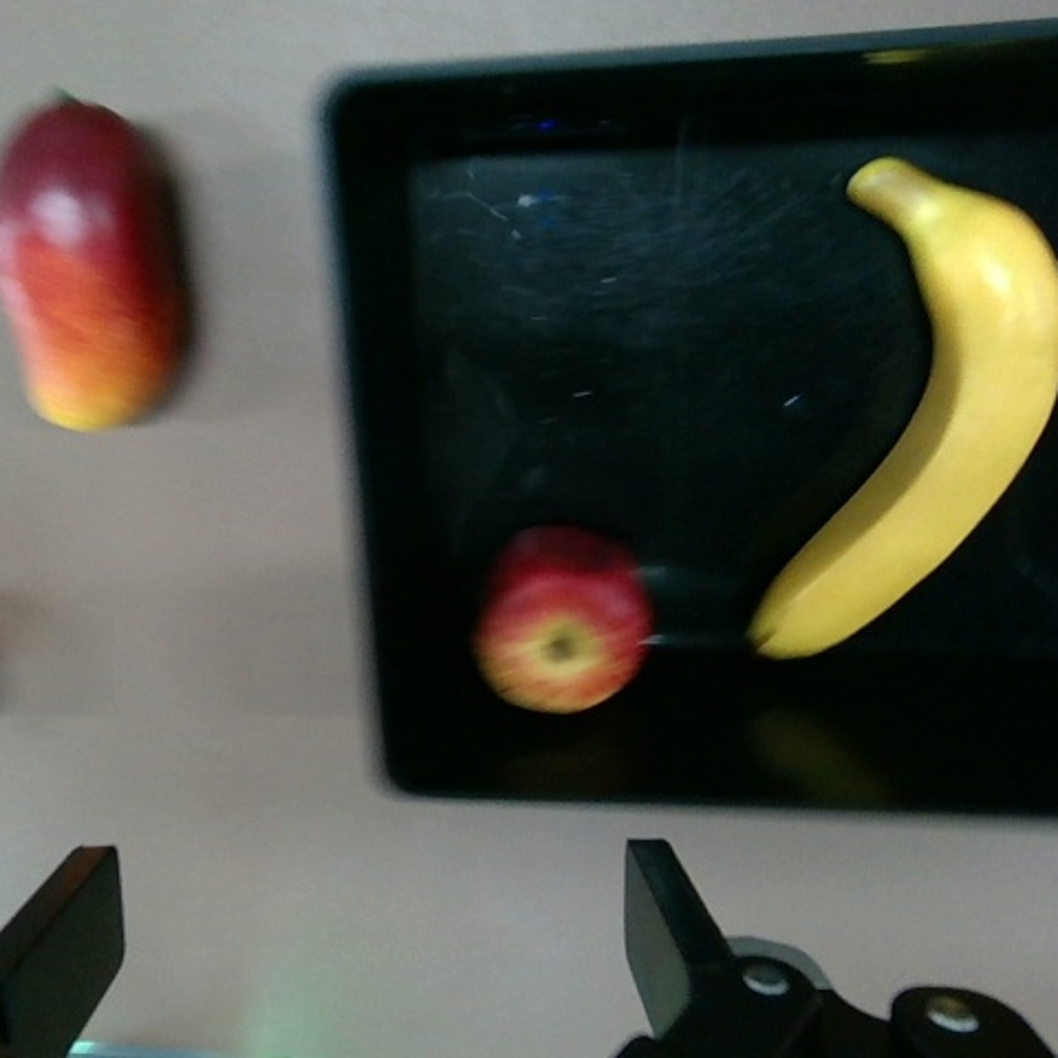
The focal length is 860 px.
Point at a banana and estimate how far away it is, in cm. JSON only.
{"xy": [981, 258], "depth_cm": 28.5}
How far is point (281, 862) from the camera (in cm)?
47.9
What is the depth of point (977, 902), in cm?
42.7
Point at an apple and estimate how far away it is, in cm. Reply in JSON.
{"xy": [565, 616], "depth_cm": 32.2}
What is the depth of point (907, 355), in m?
0.33
